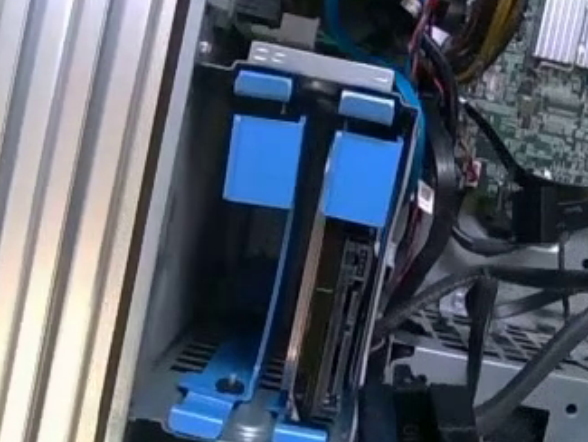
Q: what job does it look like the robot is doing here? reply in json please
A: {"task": "probably removing or fitting a drive in an open computer's drive bay"}
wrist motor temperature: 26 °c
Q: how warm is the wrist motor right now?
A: 26 °c
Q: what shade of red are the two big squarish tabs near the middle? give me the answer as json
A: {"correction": "the tabs aren't red", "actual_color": "blue"}
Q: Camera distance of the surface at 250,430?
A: 0.232 m.
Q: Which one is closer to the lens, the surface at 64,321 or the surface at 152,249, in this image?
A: The surface at 152,249.
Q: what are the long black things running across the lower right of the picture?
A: black cables
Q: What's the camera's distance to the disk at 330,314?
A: 0.225 m.
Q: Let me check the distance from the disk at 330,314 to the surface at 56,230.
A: 0.204 m.
